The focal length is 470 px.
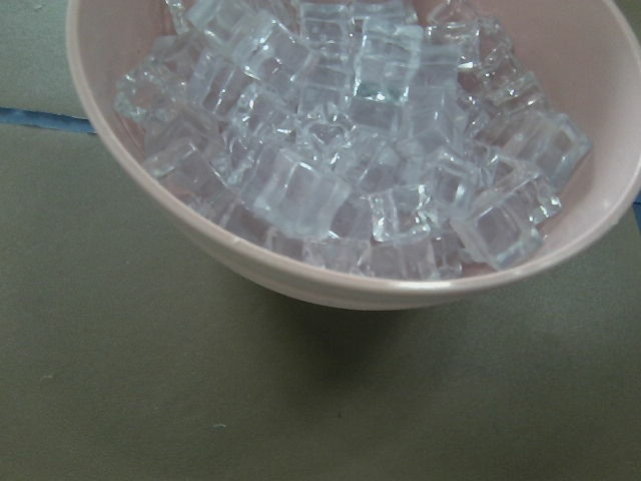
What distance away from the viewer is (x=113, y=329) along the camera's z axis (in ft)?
0.66

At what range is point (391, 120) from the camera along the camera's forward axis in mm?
192

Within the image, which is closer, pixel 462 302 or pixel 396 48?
pixel 396 48

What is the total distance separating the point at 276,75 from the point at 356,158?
0.05 meters

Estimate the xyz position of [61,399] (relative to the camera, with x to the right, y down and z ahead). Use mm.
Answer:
(-104, 63, 187)

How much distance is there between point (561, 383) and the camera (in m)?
0.22

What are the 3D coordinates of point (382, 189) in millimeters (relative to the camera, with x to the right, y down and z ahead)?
(23, -20, 177)

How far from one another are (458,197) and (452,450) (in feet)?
0.35

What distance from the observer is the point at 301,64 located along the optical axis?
19.1 centimetres

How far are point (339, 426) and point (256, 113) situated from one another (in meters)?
0.13

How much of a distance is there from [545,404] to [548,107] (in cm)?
13.4

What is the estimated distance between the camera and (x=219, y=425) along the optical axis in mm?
191

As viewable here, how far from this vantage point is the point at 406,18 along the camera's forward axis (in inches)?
8.67

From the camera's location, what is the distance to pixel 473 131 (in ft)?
0.67

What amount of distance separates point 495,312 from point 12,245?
9.02 inches

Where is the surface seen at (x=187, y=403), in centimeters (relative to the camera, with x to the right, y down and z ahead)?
(-5.5, 6.6, 19.3)

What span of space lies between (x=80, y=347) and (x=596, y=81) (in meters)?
0.24

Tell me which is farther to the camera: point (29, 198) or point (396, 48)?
point (29, 198)

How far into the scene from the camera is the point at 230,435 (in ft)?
0.62

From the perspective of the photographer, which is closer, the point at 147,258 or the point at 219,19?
the point at 219,19

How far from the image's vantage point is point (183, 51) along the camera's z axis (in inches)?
7.40
